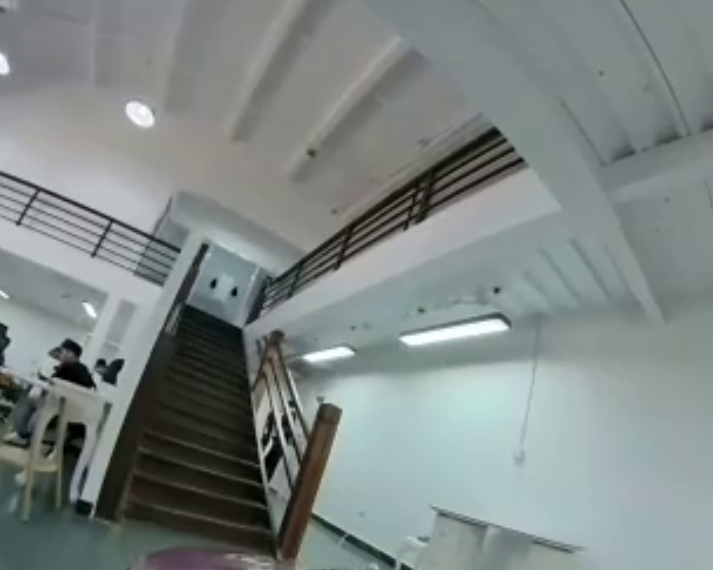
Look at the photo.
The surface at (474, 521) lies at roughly 2.05 meters from the camera.
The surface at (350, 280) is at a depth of 3.61 meters.
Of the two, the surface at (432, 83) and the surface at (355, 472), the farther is the surface at (432, 83).
